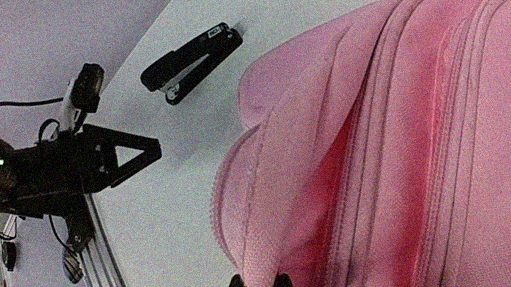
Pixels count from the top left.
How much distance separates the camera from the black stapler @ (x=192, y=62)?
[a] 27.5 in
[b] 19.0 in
[b]
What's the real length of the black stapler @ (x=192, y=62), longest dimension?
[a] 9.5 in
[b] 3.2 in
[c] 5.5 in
[c]
